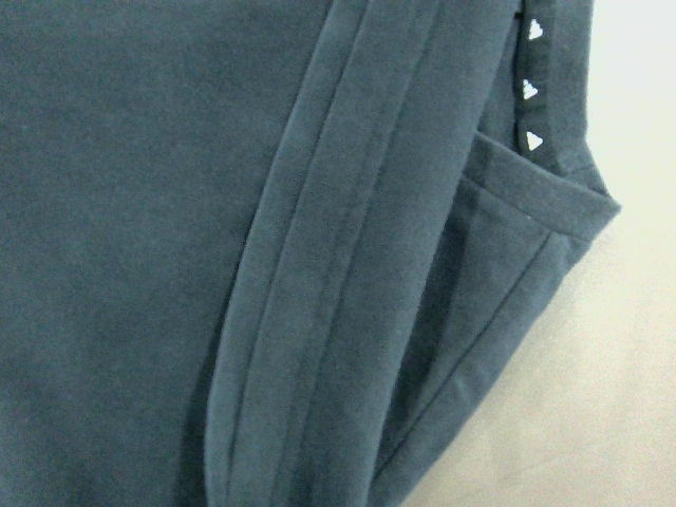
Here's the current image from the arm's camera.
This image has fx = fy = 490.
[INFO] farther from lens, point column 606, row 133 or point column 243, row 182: point column 606, row 133
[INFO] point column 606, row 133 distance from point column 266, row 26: 124 mm
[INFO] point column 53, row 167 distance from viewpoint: 144 mm
